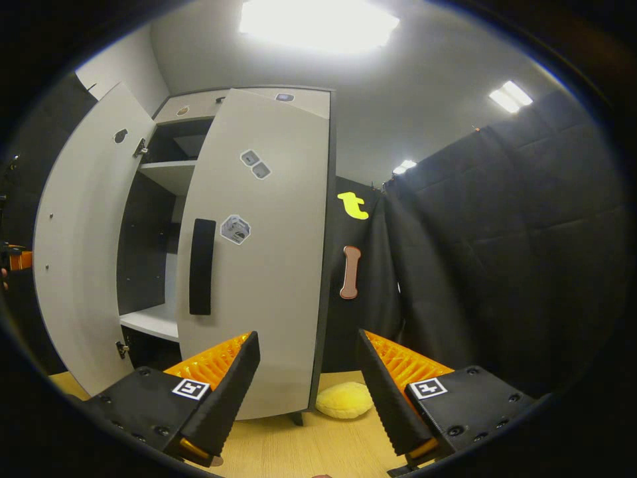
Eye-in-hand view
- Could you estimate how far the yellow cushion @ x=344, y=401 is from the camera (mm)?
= 445
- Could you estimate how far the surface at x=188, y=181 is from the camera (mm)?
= 522
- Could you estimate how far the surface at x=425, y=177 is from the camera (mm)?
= 1058
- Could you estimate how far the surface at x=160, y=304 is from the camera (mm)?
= 534
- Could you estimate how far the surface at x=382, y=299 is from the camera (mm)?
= 1139
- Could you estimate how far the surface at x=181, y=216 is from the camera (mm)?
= 631
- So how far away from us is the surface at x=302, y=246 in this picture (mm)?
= 382
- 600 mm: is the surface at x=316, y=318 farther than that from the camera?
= no
